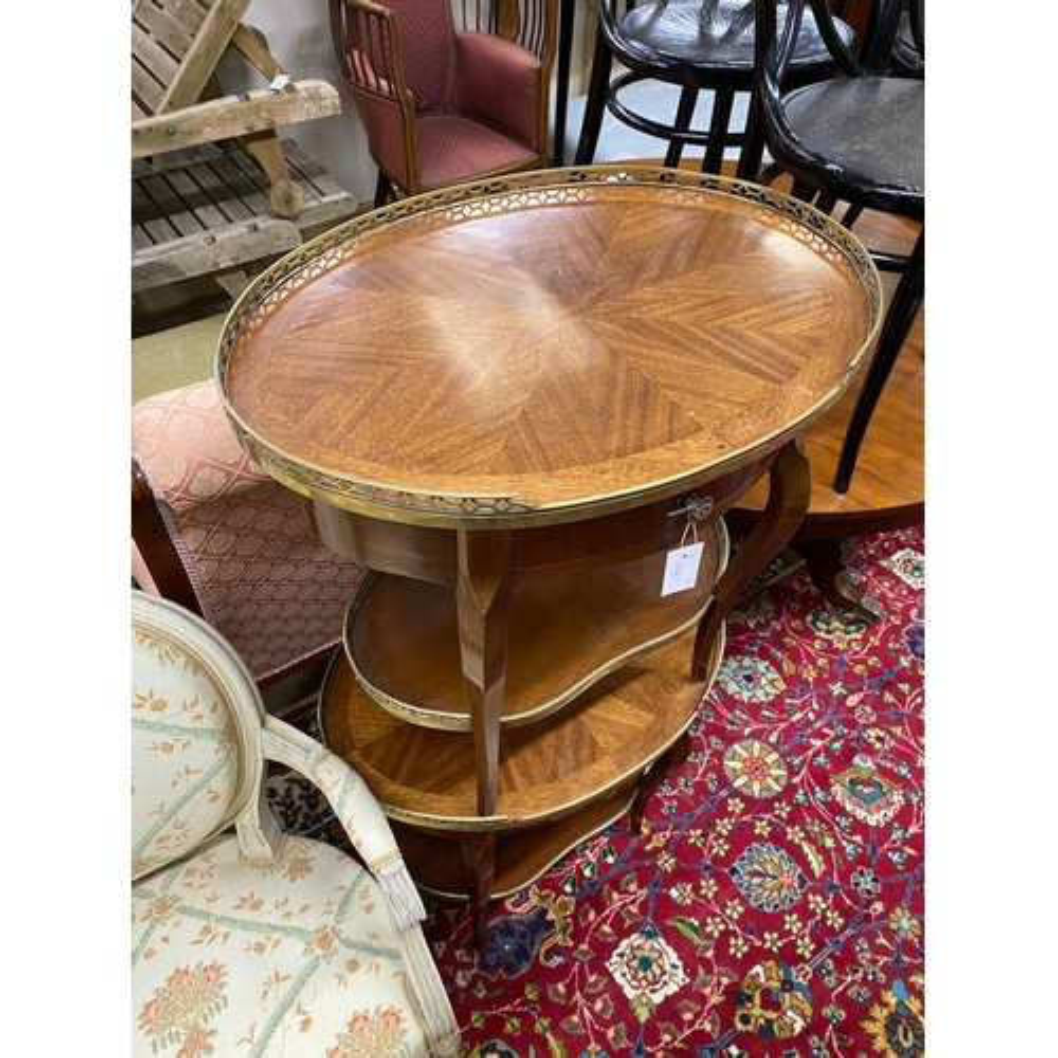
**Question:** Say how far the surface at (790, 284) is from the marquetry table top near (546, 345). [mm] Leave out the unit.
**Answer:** 270

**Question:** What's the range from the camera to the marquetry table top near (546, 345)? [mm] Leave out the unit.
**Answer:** 1073

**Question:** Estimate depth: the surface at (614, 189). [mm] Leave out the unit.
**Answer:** 1313

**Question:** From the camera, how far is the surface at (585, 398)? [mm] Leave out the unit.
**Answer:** 1014

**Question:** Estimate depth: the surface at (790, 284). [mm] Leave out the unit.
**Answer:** 1154

